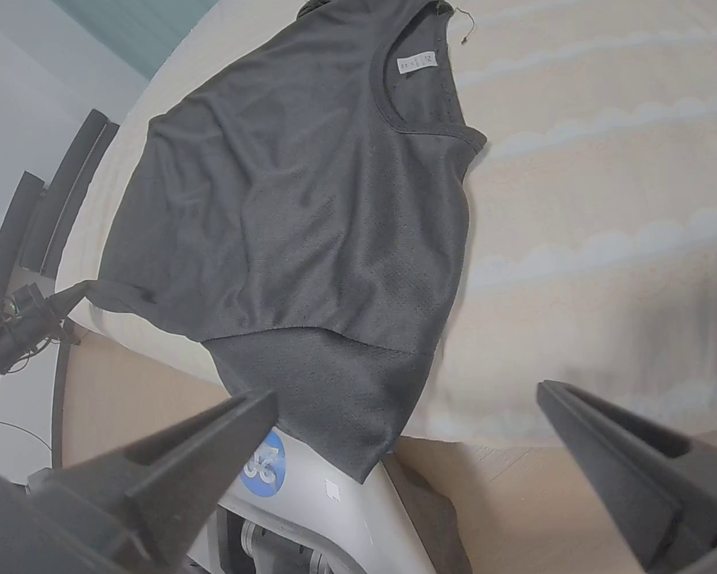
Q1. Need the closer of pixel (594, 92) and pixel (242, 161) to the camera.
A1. pixel (594, 92)

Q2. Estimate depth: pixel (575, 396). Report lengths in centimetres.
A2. 7.4 centimeters

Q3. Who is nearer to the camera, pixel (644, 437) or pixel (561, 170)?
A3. pixel (644, 437)

